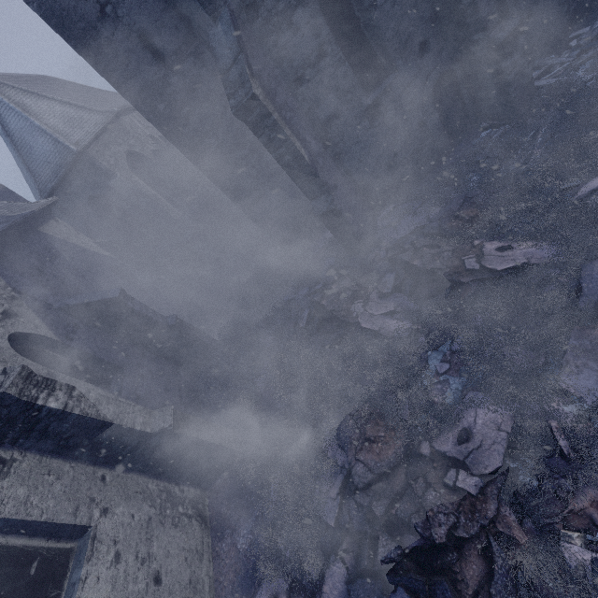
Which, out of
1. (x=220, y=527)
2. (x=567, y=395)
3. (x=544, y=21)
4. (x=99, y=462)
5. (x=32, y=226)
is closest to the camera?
(x=567, y=395)

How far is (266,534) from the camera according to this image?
5.64m

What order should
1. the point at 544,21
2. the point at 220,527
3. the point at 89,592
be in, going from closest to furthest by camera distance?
1. the point at 89,592
2. the point at 220,527
3. the point at 544,21

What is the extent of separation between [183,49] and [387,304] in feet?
27.4

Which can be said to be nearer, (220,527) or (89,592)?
(89,592)

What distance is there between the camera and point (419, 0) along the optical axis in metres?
6.90

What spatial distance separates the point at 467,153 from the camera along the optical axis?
7.76m

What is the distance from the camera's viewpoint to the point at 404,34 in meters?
7.12

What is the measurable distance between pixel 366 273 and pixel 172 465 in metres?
6.62

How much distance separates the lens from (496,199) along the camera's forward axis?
256 inches

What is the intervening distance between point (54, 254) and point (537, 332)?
1428cm

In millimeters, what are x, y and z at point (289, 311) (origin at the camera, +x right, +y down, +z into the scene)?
(-315, 405, 9594)

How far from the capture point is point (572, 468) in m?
3.71

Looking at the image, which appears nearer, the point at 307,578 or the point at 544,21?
the point at 307,578

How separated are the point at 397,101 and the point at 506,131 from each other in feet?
9.77

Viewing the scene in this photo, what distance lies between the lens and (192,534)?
6574 millimetres

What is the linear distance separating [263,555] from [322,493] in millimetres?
1530

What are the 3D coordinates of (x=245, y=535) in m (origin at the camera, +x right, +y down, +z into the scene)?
(-1.13, 4.98, 6.29)

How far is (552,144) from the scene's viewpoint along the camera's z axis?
640 cm

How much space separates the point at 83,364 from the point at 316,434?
264 inches

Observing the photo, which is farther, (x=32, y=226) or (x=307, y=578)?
(x=32, y=226)

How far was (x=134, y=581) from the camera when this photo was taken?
17.0 ft

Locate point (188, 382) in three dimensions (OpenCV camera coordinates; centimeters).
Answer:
(-390, 295, 1053)
